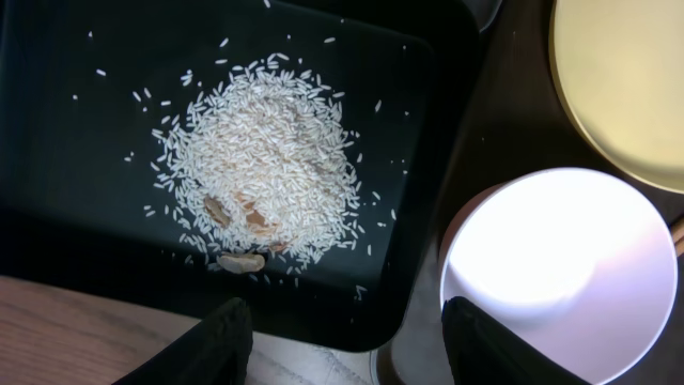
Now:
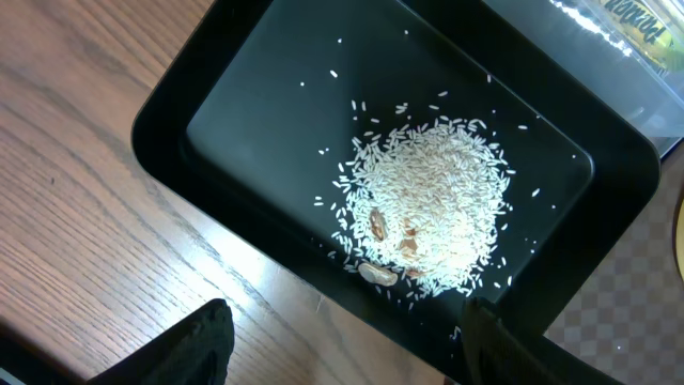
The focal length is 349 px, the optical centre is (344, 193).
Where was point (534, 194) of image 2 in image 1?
[378, 108]
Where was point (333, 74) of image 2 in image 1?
[101, 72]
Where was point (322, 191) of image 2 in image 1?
[148, 199]
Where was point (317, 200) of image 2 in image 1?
[148, 210]
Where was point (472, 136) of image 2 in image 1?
[277, 74]
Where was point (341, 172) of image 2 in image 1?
[157, 171]
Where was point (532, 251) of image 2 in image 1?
[405, 172]
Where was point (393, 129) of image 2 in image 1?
[189, 104]
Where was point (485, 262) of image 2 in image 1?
[356, 205]
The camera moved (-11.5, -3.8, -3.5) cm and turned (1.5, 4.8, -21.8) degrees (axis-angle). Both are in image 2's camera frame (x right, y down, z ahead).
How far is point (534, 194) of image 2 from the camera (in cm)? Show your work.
Match in image 1: (378, 108)
Lens distortion: small
Corrected for the turn = (378, 108) rotated by (-1.5, -4.8, 21.8) degrees = (376, 131)
Parallax in x = 376 - 534 = -158 px
Pixels from centre = 376 - 344 = 32 px
Depth = (focal length · move right - pixels from centre · move ahead) / parallax = (349 · (-11.5) - 32 · (-3.5)) / (-158) = (-4013.5 - (-112)) / (-158) = -3901.5 / (-158) = 24.7 cm
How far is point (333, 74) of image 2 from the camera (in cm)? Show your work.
Match in image 1: (101, 72)
Lens distortion: small
Corrected for the turn = (101, 72) rotated by (-1.5, -4.8, 21.8) degrees = (124, -15)
Parallax in x = 124 - 333 = -209 px
Pixels from centre = 124 - 344 = -220 px
Depth = (focal length · move right - pixels from centre · move ahead) / parallax = (349 · (-11.5) - (-220) · (-3.5)) / (-209) = (-4013.5 - 770) / (-209) = -4783.5 / (-209) = 22.9 cm
